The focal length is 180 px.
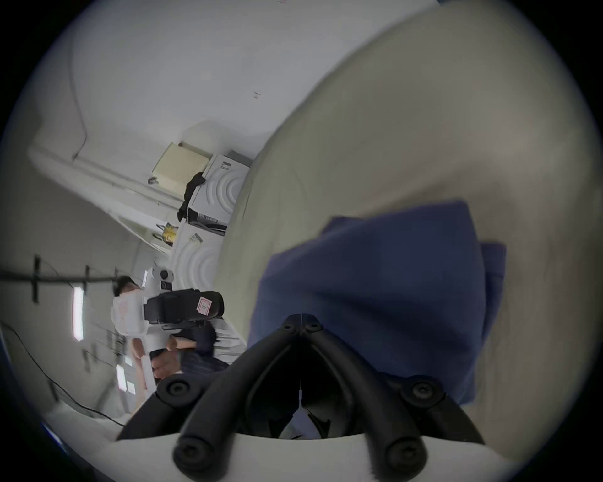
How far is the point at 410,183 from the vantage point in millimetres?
129

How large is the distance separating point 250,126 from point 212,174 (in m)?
0.47

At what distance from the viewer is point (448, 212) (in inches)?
3.74

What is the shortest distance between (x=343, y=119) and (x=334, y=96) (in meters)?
0.17

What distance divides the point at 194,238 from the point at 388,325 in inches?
49.58

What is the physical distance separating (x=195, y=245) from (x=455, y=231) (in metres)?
1.29

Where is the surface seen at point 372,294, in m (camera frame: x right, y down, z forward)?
(0.056, 0.043, 0.130)

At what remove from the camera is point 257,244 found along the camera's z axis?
0.43 meters

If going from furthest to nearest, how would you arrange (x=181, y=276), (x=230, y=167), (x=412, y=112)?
1. (x=230, y=167)
2. (x=181, y=276)
3. (x=412, y=112)

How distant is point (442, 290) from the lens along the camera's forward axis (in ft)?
0.29

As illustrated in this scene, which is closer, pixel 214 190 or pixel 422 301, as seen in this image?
pixel 422 301

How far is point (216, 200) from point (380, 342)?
4.424 feet

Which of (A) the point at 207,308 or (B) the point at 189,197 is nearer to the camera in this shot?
(A) the point at 207,308

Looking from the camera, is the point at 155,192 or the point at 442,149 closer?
the point at 442,149

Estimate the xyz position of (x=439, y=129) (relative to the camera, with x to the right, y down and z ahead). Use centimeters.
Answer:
(12.6, -10.2, 11.0)

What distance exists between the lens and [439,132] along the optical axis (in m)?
0.11

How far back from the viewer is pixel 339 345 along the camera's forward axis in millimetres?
72

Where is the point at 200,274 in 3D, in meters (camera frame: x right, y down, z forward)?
(-0.682, 0.221, 1.061)

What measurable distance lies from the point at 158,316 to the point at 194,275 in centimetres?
104.4

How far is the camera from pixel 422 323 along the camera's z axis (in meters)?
0.09

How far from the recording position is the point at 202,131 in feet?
3.92

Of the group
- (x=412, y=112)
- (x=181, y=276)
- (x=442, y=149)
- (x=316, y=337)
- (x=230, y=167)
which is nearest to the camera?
(x=316, y=337)

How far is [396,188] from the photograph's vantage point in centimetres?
14.1
